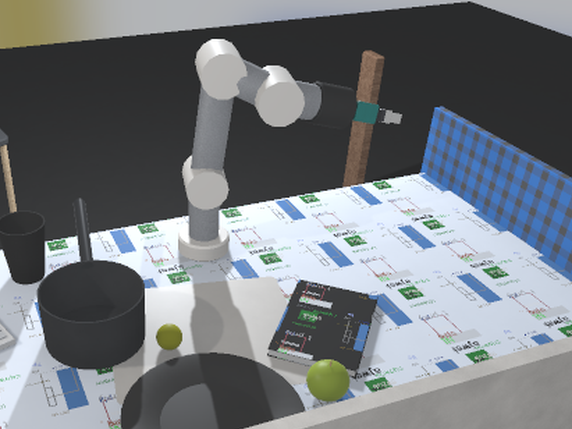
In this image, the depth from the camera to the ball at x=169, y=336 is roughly 106 centimeters.
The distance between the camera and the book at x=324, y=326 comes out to 115 centimeters.
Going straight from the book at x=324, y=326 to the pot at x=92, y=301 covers 40 centimeters.
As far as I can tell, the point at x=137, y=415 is 94 centimeters from the camera.
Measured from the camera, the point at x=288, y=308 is 119 centimeters away.
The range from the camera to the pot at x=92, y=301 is 116 centimeters.
